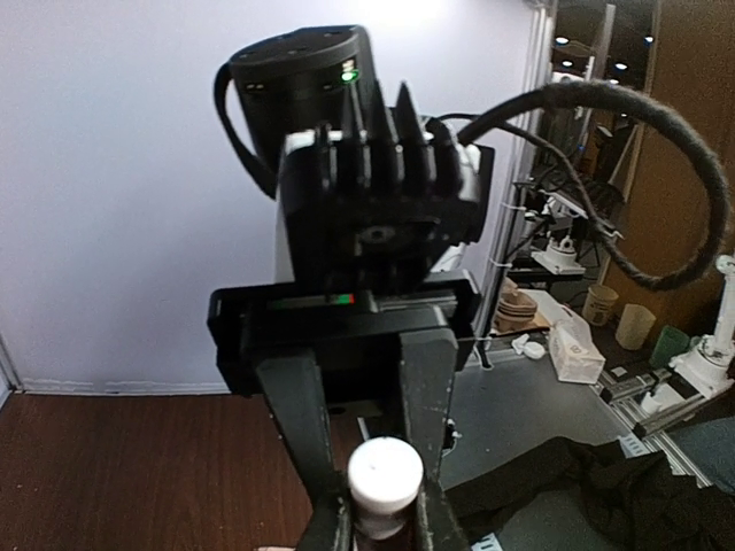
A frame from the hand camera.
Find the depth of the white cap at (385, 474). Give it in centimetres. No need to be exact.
7cm
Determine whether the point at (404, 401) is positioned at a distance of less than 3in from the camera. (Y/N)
N
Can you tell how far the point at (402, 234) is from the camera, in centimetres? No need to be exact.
7cm
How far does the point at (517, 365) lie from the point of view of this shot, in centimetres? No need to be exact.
78cm
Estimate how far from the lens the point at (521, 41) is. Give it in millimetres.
542mm
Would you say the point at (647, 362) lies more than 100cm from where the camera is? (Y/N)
Y
